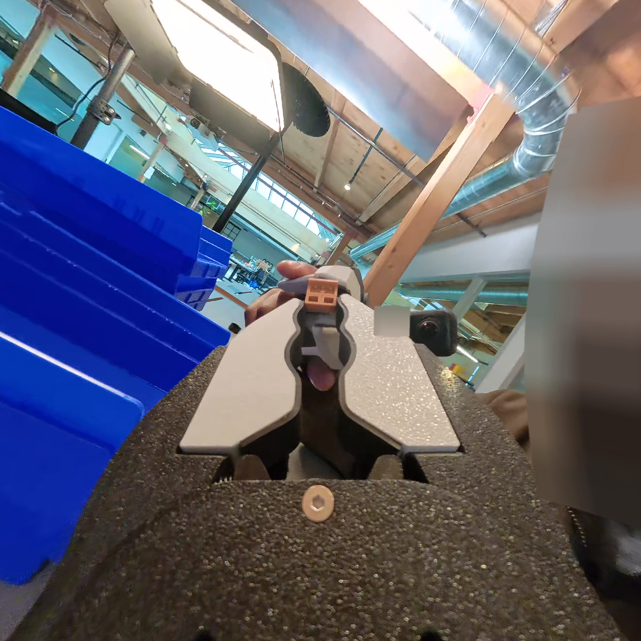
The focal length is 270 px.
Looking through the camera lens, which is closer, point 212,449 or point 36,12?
point 212,449

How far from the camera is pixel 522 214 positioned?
10.202 feet

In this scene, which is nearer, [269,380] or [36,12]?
[269,380]

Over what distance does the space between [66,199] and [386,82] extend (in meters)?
2.349

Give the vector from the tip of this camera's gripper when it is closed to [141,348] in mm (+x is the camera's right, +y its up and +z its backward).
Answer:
(-208, -42, -169)

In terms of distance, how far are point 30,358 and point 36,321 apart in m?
0.252

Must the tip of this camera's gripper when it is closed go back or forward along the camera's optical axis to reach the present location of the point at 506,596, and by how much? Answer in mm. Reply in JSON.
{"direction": "back", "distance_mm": 105}

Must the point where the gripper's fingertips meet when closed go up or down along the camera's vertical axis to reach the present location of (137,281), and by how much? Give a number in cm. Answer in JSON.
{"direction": "up", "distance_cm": 3.5}

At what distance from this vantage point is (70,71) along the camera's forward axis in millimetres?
4992

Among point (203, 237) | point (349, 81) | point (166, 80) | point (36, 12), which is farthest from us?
point (36, 12)

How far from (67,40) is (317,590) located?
27.668ft

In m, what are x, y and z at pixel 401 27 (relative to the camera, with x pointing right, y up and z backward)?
(0.519, 1.888, -1.731)

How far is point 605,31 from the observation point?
156.6cm

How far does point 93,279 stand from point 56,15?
8.023 m

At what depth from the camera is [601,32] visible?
1577 mm

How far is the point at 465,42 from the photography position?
4.639 feet

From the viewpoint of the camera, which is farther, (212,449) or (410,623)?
(212,449)

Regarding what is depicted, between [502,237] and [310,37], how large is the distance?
2744 millimetres

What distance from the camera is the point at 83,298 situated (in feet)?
0.985

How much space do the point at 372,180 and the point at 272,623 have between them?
538.8 cm

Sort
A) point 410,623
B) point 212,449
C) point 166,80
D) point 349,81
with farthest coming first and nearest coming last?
point 349,81
point 166,80
point 212,449
point 410,623

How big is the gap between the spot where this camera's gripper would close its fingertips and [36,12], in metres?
8.448

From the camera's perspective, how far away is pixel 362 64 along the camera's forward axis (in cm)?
187.7

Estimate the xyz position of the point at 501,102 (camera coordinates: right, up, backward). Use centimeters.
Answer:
(118.3, 142.3, -176.0)

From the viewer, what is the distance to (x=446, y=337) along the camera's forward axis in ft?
0.810

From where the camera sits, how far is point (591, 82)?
1.772 m

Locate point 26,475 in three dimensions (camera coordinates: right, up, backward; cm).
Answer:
(-14.2, -7.5, -13.0)
